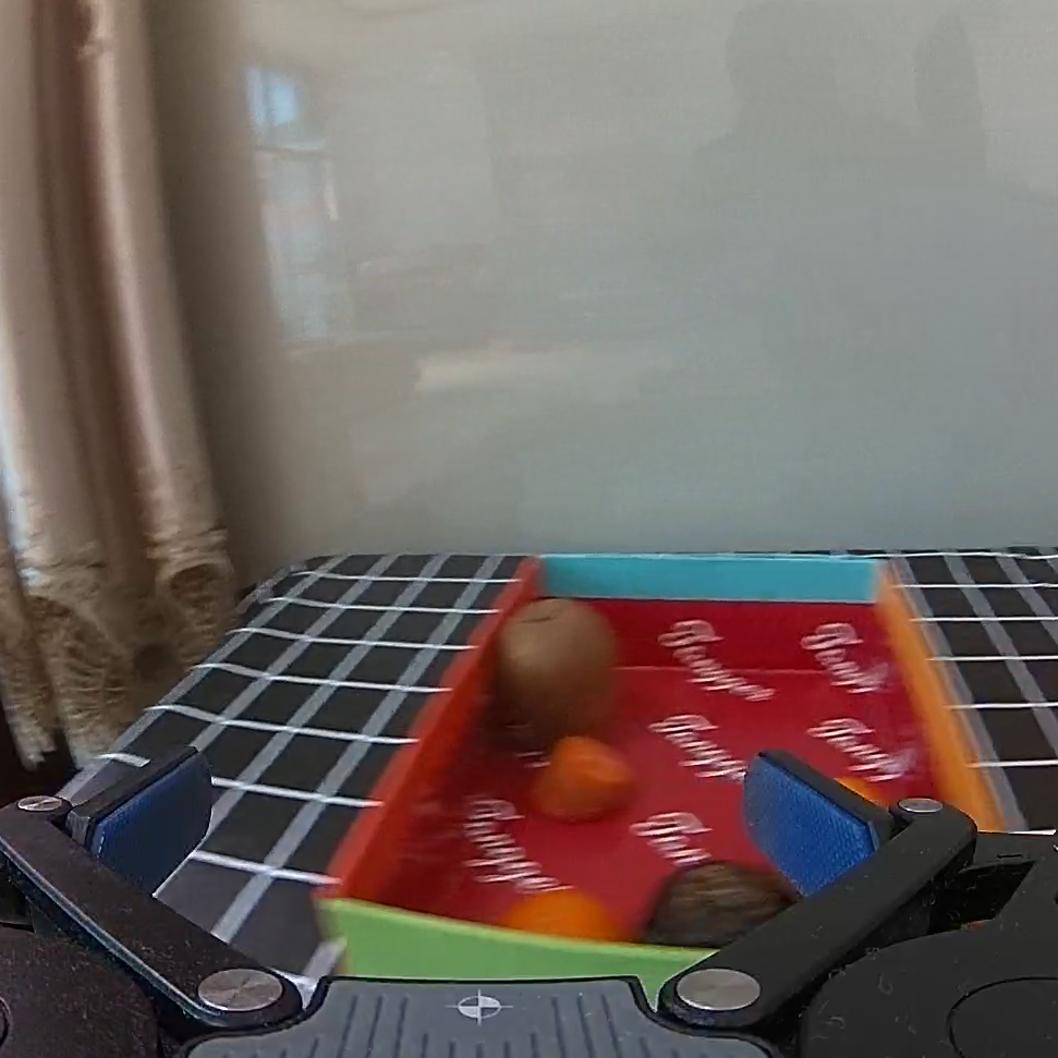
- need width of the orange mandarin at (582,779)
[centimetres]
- approx. 3.5 cm
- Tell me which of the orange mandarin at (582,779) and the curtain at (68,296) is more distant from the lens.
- the curtain
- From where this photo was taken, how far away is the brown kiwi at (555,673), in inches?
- approx. 11.8 in
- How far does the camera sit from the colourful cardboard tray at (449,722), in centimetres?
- approx. 26.6 cm
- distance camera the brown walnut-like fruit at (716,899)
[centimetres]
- approx. 19.9 cm
